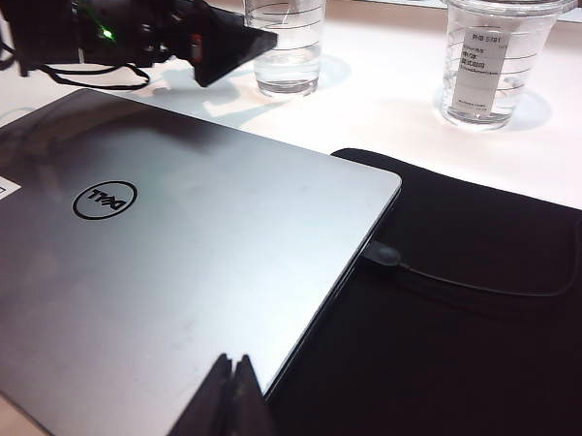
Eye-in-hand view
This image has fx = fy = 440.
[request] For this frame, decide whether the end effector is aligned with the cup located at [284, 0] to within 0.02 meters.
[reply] No.
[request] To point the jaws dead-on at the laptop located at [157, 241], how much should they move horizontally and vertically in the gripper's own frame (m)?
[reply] Left: 0.064 meters / down: 0.073 meters.
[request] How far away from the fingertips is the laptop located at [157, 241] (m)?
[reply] Approximately 0.174 meters.
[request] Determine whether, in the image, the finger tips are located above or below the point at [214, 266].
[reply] Below.
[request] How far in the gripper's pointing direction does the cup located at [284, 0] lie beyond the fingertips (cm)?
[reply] Approximately 35.4 centimeters.
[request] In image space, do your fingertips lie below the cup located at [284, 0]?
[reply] Yes.
